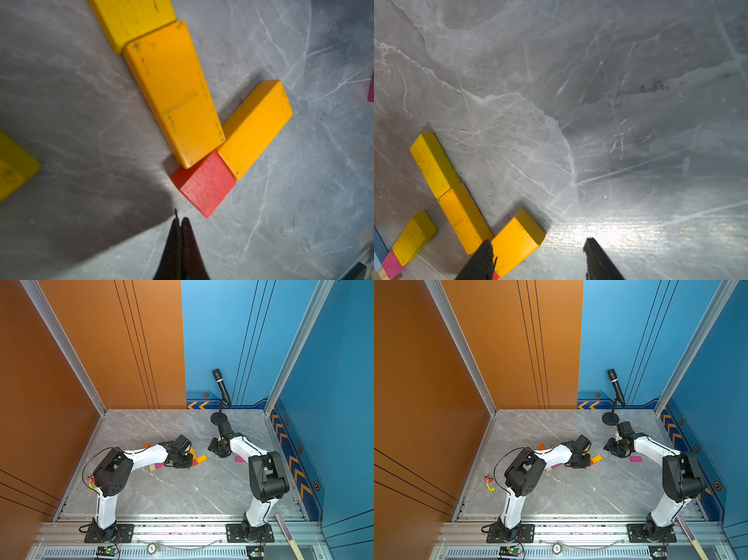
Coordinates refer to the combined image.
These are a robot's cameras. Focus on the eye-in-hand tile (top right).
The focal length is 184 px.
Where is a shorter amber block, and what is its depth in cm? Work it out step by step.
Position in the image: (516, 241)
Opposite edges: (501, 230), (525, 258)
Size in the image = sqrt((525 - 501)**2 + (258 - 230)**2) = 37 px
True size ~ 3.0 cm
Depth = focal length * true size / size in the image = 184 * 3.0 / 37 = 14.9 cm
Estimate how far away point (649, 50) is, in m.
0.10
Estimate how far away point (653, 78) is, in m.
0.10
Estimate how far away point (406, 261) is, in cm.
24.5
